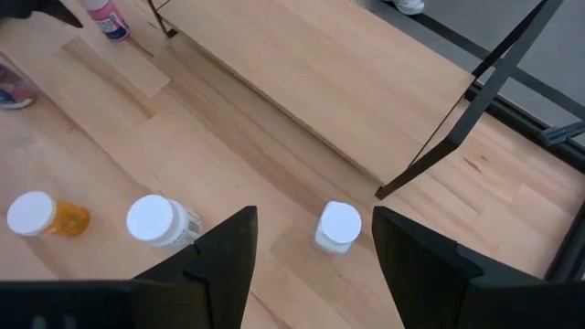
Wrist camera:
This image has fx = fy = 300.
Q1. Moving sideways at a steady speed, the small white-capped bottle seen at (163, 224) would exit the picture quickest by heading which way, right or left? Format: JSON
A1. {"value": "left"}

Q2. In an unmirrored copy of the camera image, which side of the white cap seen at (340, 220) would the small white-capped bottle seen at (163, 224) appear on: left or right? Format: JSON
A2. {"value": "left"}

